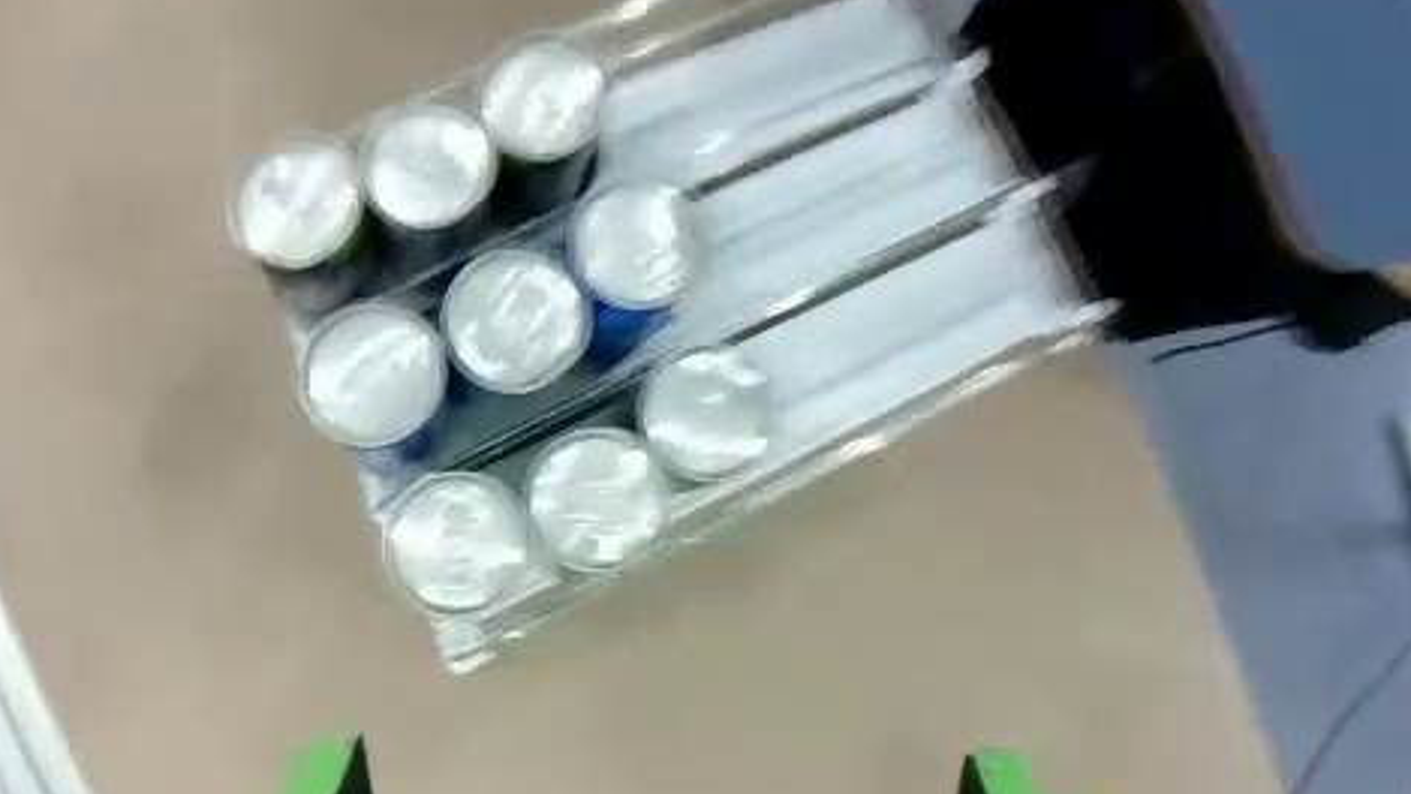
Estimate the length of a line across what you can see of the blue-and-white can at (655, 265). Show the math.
True size ≈ 4.6 cm
Opposite edges: (577, 276), (699, 260)
Size in pixels = √((699 - 577)² + (276 - 260)²) = 123 px
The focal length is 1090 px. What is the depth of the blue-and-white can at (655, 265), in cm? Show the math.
Distance = focal length × true size / size in pixels = 1090 × 4.6 / 123 = 40.8 cm
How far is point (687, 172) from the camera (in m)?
0.540
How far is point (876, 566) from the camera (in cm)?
54.8
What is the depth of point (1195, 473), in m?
1.575
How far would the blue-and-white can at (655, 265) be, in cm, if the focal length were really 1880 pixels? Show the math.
Distance = focal length × true size / size in pixels = 1880 × 4.6 / 123 = 70.3 cm
